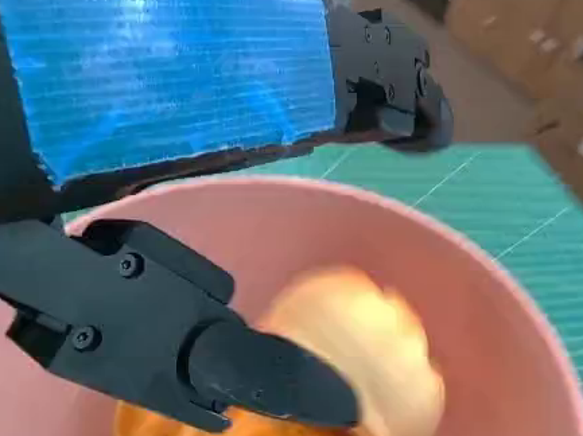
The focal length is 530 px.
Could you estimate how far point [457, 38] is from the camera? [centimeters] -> 229.9
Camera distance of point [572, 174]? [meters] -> 1.441
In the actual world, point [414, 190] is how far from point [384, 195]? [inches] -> 1.1
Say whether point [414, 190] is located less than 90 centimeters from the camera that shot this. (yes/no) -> Yes
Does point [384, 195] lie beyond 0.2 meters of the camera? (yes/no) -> Yes
